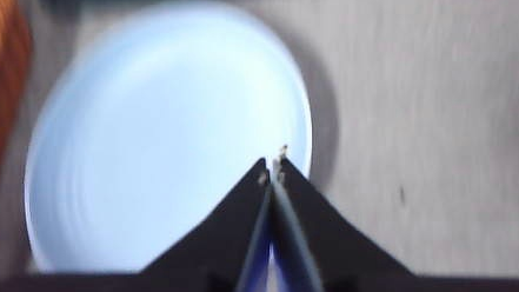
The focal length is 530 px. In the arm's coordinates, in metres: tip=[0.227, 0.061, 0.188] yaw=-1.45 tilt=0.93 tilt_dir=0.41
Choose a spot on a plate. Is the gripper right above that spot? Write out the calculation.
Plate: pixel (171, 130)
Going straight down, the gripper lands at: (399, 288)
Error right in the image ≈ -0.141 m
Error up in the image ≈ 0.104 m
Image right, in the arm's axes = (cos(yaw), sin(yaw)) = (cos(-1.45), sin(-1.45)) = (0.121, -0.993)
Image up, in the arm's axes = (-sin(yaw), cos(yaw)) = (0.993, 0.121)
Move = error right × image right + error up × image up = -0.141 × (0.121, -0.993) + 0.104 × (0.993, 0.121) = (0.086, 0.153) m
Goal = tip + move = (0.227, 0.061) + (0.086, 0.153) = (0.313, 0.214) m
Distance to move = √(0.086² + 0.153²) = 0.176 m
Lined up (within 0.02 m)? 0.176 ≥ 0.02, so no
